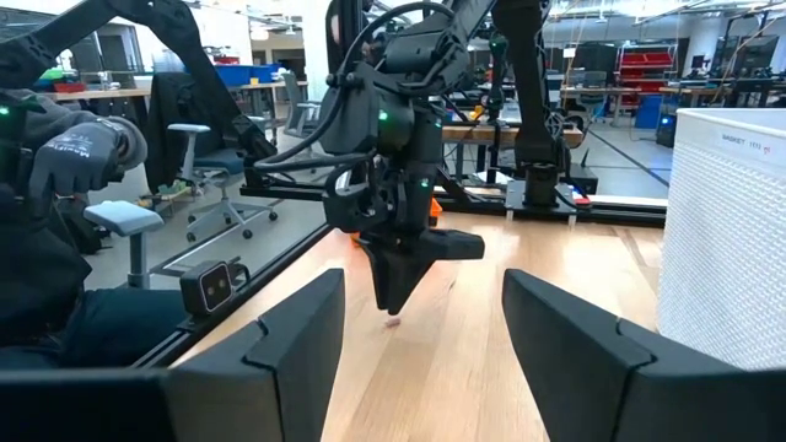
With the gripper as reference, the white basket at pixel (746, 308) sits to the right.
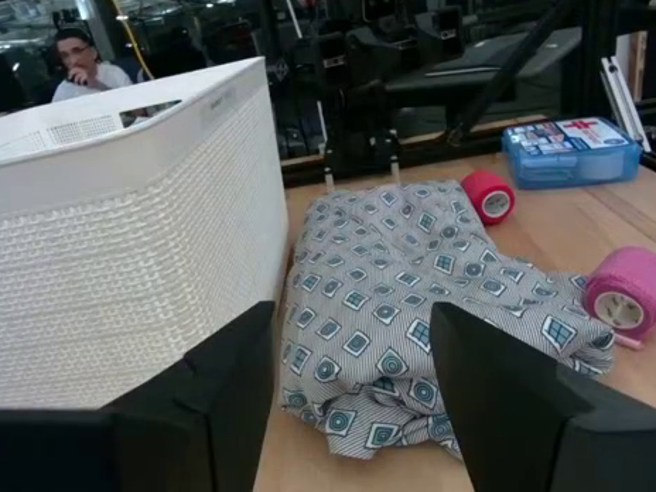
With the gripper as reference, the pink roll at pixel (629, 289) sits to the right.
